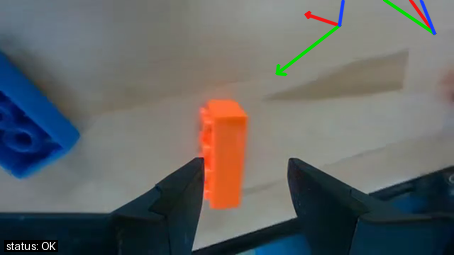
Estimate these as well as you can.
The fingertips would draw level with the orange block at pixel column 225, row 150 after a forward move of 14 millimeters.
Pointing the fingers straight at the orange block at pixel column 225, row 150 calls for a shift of 12 millimeters left and 3 millimeters up.
